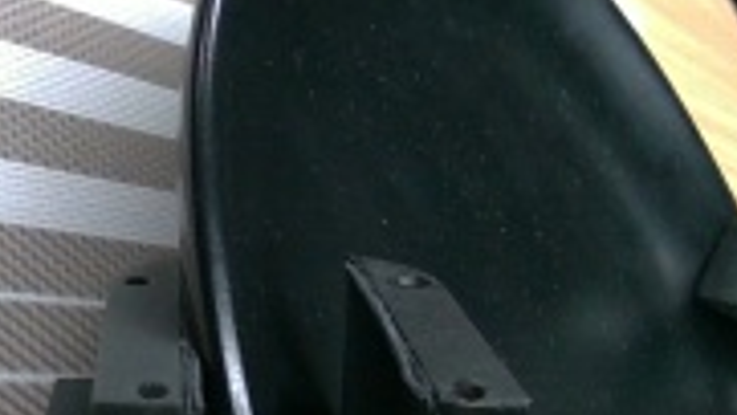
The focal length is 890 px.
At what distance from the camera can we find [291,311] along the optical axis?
0.124 m

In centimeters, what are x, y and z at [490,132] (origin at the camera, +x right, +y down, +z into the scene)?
(2.6, -1.7, 21.4)

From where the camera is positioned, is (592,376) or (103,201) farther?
(592,376)

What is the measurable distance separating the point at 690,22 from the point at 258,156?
1.305 ft

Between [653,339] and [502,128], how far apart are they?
0.212 ft

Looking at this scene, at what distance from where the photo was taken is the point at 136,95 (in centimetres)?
16.5

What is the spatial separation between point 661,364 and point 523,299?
0.163 ft

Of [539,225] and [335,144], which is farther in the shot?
[539,225]

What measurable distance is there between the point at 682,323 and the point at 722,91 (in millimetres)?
284

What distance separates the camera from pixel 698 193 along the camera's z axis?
0.246 meters

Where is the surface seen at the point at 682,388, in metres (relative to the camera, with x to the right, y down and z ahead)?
(0.074, 0.045, 0.230)

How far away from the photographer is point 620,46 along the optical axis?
24.0cm

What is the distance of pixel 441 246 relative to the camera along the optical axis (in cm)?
18.5

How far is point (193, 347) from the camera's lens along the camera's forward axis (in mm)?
87

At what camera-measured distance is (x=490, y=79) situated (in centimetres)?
21.9

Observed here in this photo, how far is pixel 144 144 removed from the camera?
6.38 inches

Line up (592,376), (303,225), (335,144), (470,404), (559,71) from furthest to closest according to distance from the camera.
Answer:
(559,71)
(592,376)
(335,144)
(303,225)
(470,404)
